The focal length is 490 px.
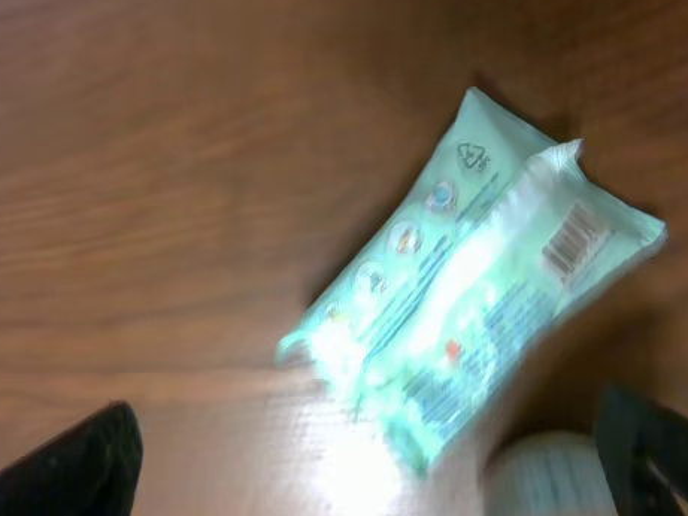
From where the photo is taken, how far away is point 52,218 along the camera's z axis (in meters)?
0.230

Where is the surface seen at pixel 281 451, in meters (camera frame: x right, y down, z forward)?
(-0.029, 0.089, 0.223)

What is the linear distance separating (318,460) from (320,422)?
0.019 meters

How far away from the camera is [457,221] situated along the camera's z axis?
0.166 meters

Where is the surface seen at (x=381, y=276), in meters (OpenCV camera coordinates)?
(0.014, 0.007, 0.177)

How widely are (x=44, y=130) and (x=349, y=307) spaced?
16.5 centimetres

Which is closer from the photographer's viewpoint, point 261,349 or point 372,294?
point 372,294

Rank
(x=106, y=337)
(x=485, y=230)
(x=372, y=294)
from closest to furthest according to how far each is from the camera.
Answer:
(x=485, y=230), (x=372, y=294), (x=106, y=337)

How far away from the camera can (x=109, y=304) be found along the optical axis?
0.758ft

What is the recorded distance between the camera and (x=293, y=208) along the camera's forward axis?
7.93 inches

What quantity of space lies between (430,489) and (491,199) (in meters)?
0.130

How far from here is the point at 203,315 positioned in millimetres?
220

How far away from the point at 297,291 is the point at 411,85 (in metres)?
0.095

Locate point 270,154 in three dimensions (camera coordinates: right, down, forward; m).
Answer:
(-0.030, -0.043, 0.200)

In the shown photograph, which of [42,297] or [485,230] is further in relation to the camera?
[42,297]

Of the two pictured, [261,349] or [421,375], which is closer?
[421,375]

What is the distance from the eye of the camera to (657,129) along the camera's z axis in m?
0.166

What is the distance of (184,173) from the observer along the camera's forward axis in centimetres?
21.0

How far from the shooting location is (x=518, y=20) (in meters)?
0.170

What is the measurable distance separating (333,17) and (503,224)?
0.103 meters

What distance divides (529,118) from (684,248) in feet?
0.238

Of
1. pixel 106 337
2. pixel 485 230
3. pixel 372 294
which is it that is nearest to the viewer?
pixel 485 230

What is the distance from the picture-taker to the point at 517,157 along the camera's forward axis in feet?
0.530
